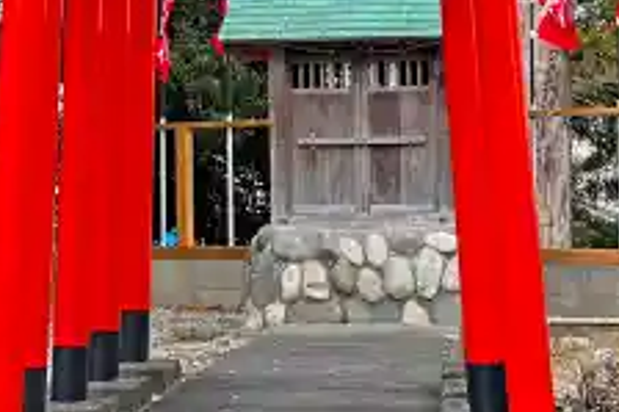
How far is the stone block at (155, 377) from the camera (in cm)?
744.5
